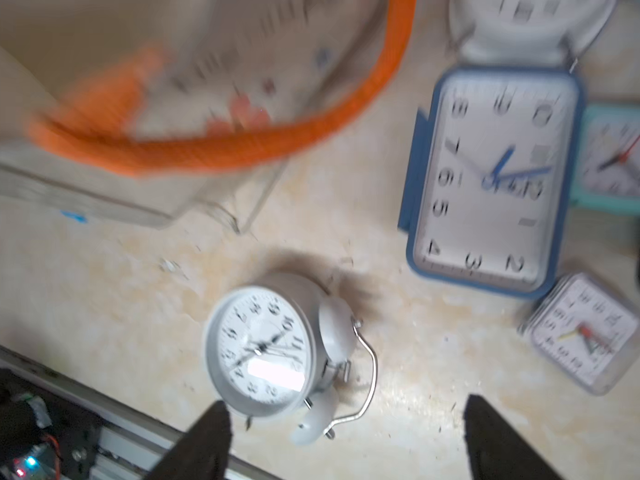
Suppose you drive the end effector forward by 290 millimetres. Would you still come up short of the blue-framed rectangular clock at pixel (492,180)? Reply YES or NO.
NO
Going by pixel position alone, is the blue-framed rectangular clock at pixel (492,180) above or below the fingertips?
Above
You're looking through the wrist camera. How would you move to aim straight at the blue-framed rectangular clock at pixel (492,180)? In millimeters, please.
Right: 109 millimetres, up: 27 millimetres
